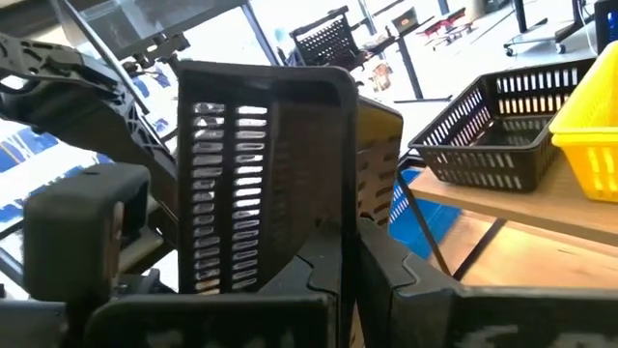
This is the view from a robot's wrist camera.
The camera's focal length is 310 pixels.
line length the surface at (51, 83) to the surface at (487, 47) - 4.28 m
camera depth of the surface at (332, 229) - 0.09 m
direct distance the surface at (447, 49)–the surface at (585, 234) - 4.15 m
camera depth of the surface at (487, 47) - 3.62 m
